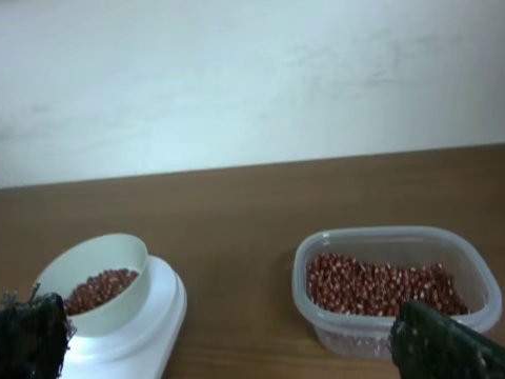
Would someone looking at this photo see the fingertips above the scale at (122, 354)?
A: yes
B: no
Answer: A
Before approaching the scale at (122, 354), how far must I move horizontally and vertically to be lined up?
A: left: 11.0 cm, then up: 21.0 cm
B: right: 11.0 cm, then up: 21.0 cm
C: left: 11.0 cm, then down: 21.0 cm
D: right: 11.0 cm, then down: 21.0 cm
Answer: C
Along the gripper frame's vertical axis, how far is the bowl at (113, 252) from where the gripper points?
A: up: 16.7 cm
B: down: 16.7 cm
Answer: B
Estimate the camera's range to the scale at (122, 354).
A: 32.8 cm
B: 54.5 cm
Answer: A
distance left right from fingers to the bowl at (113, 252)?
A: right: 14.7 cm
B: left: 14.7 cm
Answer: B
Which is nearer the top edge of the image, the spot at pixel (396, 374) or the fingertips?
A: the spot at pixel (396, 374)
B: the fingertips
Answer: B
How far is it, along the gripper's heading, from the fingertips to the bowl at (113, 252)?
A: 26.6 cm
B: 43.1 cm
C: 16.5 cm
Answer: A
